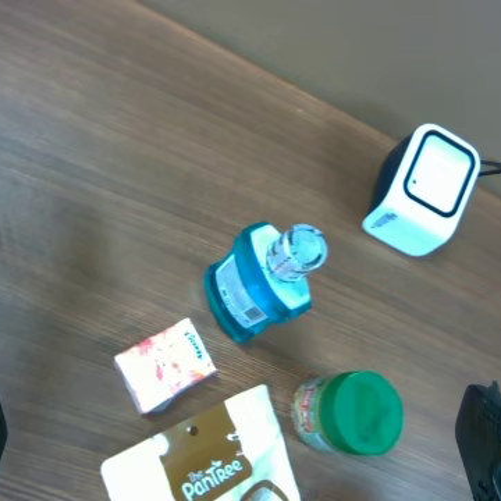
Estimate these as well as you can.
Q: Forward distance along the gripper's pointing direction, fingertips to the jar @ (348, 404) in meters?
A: 0.199 meters
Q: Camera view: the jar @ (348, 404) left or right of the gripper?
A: Right
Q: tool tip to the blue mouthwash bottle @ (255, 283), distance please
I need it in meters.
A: 0.236 meters
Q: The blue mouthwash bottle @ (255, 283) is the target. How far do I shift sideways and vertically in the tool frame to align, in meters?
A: Right by 0.016 meters, then down by 0.094 meters
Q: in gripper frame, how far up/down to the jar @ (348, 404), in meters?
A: Down by 0.196 meters
